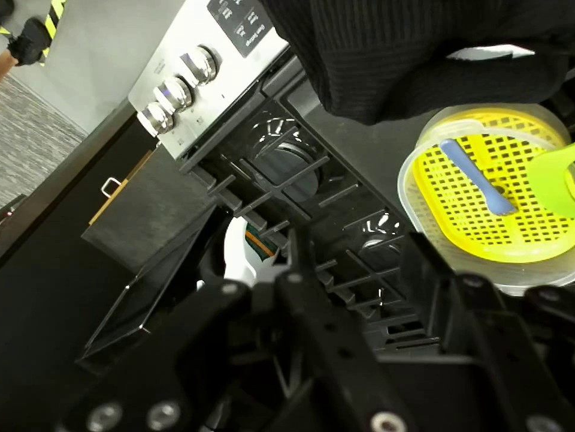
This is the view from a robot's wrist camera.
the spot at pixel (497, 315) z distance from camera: 10 cm
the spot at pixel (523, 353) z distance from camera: 9 cm
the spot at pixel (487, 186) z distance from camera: 48 cm
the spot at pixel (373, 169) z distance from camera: 59 cm
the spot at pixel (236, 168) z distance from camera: 70 cm
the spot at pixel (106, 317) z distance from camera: 114 cm
